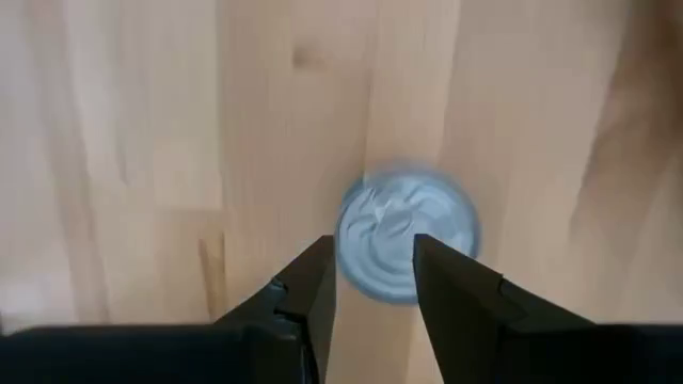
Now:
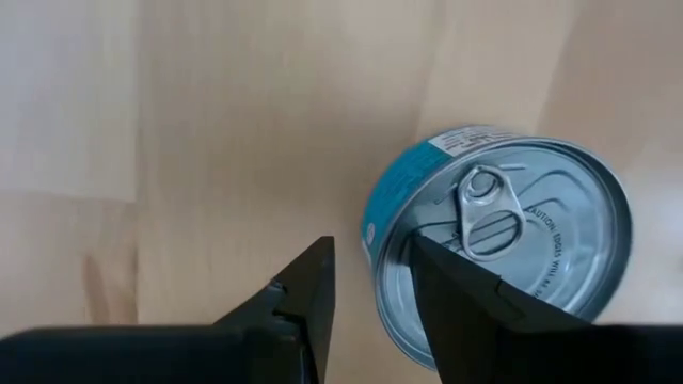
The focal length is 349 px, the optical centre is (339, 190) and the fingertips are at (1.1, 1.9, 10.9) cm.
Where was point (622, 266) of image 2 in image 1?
[478, 238]
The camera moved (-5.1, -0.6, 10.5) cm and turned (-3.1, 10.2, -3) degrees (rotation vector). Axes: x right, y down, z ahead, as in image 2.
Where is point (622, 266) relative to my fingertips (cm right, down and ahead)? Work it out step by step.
Match in image 1: (478, 238)
Lens distortion: small
With the camera's turn undone = (478, 238) rotated by (3.1, -10.2, 3) degrees = (407, 222)
Disparity in x = 407 - 622 = -215 px
Pixels from centre = 407 - 339 = 68 px
Depth = (focal length × move right - pixels from centre × move ahead) / disparity = (349 × (-5.1) - 68 × 10.5) / (-215) = (-1779.9 - 714) / (-215) = -2493.9 / (-215) = 11.6 cm
Right of the camera ≈ 9.6 cm
Down from the camera ≈ 2.6 cm
Offset = (right, down, depth) - fingertips = (9.6, 2.6, 11.6) - (1.1, 1.9, 10.9) = (8.5, 0.7, 0.7) cm
Is that point where the fingertips would close? no
